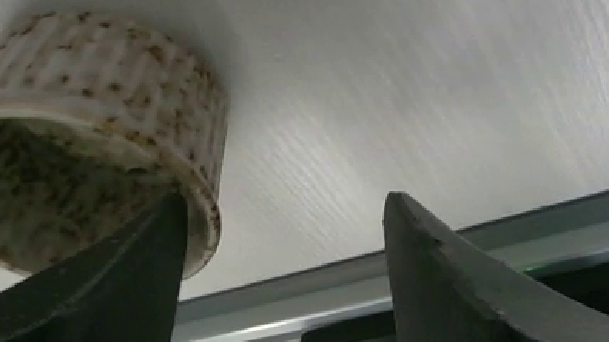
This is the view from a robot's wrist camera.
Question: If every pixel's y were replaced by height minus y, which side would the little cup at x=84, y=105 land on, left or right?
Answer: Left

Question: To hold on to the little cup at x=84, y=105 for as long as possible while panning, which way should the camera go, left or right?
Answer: Left

